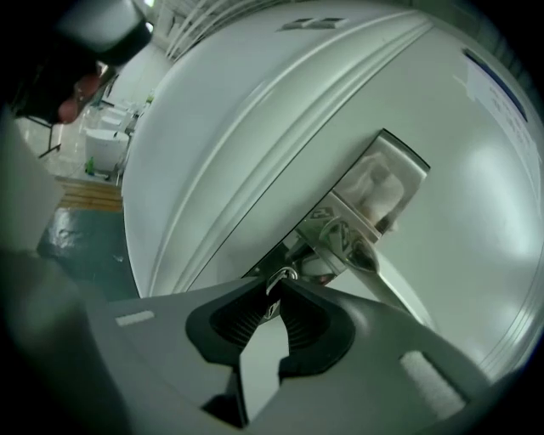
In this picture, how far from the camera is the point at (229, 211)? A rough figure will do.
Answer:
about 0.17 m
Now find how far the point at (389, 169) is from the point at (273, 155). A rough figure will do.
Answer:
about 0.13 m
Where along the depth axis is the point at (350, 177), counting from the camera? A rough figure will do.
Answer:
about 0.11 m
